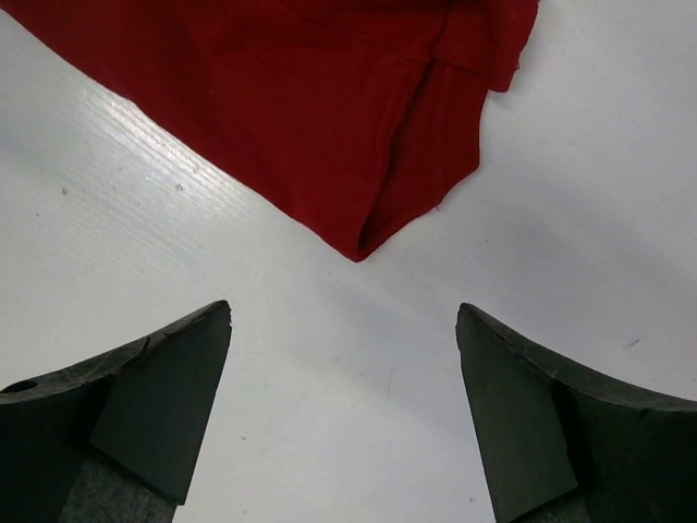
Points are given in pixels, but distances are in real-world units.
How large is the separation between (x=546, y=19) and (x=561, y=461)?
7.65 inches

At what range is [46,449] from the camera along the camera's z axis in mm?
62

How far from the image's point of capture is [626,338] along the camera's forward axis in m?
0.249

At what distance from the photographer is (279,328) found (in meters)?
0.254

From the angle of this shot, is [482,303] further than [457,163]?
Yes

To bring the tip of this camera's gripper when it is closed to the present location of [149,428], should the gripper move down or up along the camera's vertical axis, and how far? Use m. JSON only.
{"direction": "down", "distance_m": 0.018}

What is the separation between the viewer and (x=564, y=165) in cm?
21.6

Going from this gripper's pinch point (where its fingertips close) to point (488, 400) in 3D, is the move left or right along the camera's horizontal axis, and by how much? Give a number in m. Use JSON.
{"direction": "right", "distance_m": 0.040}

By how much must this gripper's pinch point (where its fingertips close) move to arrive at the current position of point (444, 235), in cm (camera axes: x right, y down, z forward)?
(5.2, -3.1, 8.2)

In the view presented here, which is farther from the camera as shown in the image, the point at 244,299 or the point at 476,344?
the point at 244,299

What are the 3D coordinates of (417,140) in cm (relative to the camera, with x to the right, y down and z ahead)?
(2.9, -5.7, 20.6)

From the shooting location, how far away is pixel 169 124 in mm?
208

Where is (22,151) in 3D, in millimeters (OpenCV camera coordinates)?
(-176, -56, 222)

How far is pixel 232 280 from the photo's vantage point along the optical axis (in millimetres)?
245

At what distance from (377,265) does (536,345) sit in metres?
0.140

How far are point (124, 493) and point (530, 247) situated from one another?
0.691 feet

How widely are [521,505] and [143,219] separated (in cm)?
22.2

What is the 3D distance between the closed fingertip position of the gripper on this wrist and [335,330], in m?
0.107

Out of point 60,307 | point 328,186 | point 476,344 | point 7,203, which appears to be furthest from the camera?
point 60,307

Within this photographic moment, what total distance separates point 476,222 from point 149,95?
0.571 feet

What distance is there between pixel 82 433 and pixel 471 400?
101 mm

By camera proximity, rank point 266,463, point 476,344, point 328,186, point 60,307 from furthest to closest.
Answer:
1. point 266,463
2. point 60,307
3. point 328,186
4. point 476,344

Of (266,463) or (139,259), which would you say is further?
(266,463)

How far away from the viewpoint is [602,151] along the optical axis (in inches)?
8.38

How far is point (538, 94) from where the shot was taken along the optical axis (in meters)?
0.204

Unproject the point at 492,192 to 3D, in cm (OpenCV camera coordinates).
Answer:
(7.0, -3.5, 22.2)

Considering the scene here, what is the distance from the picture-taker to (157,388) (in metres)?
0.096
